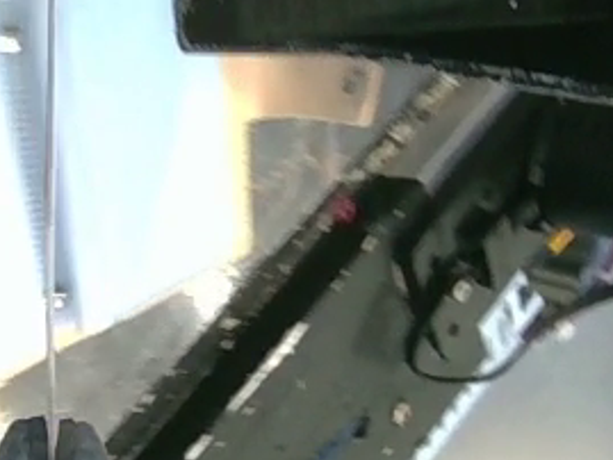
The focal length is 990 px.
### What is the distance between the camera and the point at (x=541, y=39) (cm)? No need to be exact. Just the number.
18

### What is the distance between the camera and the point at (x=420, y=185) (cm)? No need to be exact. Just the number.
41

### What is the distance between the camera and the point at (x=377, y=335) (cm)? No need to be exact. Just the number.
40

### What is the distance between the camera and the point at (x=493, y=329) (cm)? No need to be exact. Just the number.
46

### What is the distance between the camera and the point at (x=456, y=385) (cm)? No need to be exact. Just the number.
46

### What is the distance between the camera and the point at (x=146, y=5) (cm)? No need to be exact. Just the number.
27

